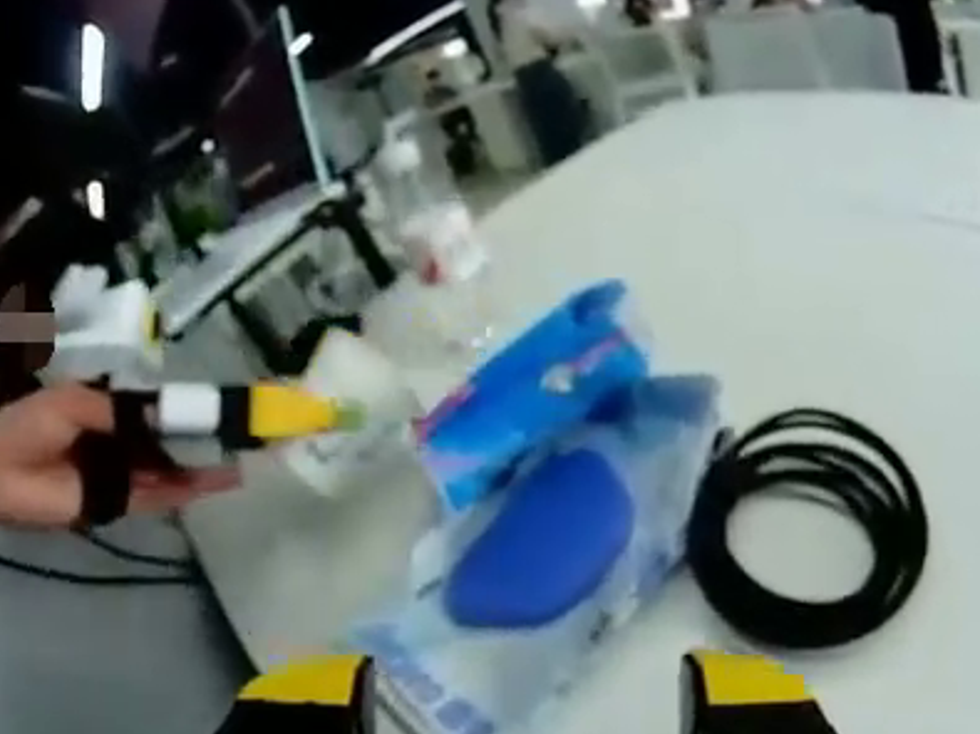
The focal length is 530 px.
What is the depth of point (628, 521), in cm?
23.0
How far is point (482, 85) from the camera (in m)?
3.661
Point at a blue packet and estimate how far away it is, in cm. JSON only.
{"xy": [576, 355], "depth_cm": 26.9}
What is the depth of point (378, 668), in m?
0.213
